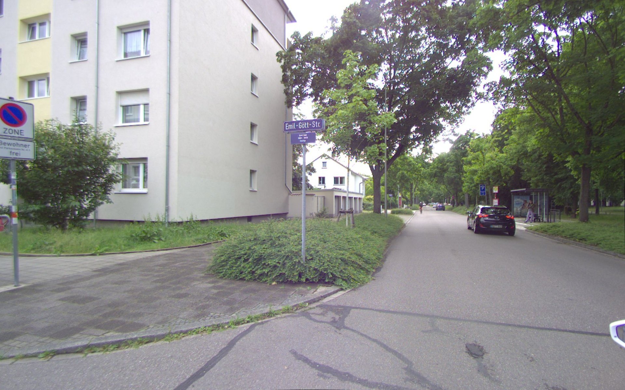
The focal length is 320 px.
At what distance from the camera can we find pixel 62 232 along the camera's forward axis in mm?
9443

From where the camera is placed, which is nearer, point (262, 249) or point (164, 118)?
point (262, 249)

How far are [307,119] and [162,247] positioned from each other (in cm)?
606

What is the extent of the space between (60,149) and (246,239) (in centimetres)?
728

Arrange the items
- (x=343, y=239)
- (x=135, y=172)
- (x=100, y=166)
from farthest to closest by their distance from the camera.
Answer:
(x=135, y=172), (x=100, y=166), (x=343, y=239)

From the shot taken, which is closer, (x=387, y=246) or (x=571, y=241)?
(x=387, y=246)

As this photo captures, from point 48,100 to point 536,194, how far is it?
33141 millimetres

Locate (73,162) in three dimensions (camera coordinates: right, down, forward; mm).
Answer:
(-7712, -1058, 10239)

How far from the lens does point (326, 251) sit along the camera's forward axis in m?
6.53

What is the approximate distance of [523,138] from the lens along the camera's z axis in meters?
32.9

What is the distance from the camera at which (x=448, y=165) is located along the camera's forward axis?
55.5 meters

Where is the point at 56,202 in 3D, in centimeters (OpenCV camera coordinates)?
(-822, 17, 1018)

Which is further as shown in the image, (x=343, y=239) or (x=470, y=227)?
(x=470, y=227)

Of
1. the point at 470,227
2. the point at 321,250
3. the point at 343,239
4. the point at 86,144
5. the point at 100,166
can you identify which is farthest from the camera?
the point at 470,227

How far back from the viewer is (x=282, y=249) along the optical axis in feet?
20.9

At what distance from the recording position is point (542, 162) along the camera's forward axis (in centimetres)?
3016

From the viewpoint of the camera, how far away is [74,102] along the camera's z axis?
584 inches

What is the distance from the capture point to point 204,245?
33.2 ft

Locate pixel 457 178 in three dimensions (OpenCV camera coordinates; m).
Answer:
(25.98, -3.27, 58.38)

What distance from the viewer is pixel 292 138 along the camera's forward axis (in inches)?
236

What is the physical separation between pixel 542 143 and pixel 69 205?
835 inches

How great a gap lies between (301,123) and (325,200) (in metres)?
23.6

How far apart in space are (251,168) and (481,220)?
1260 cm
